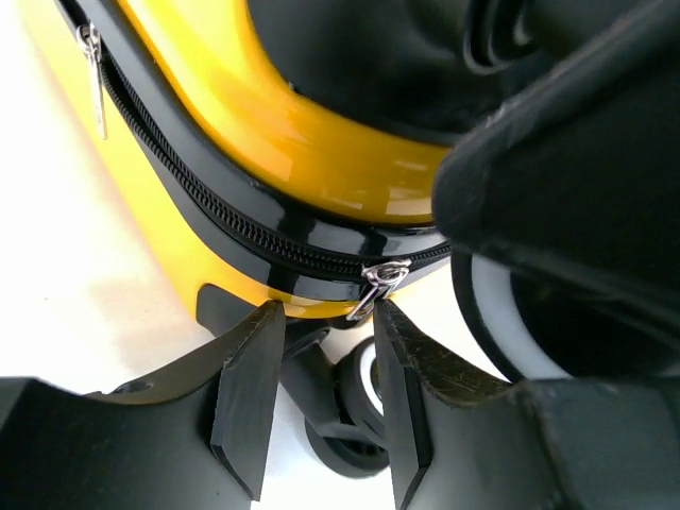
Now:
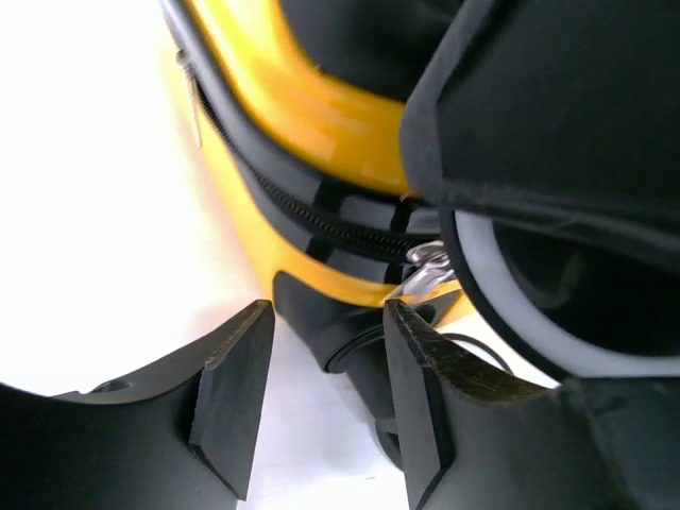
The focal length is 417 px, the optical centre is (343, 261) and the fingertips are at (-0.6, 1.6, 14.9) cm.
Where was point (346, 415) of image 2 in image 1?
[278, 420]
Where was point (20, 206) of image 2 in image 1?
out of view
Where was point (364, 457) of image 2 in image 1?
[292, 458]
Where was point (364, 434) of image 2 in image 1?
[293, 437]
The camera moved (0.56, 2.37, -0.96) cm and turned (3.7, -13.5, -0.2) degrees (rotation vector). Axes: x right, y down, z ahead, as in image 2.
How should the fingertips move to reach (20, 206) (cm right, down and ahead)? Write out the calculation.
Match in image 1: out of view, so can't triangulate
Estimated depth ≈ 25.2 cm
Right of the camera ≈ -19.8 cm
Down from the camera ≈ -3.3 cm
Offset = (right, down, depth) - fingertips = (-19.8, -3.3, 25.2) - (-0.6, 1.6, 14.9) = (-19.2, -4.9, 10.3) cm
Between the fingers? no
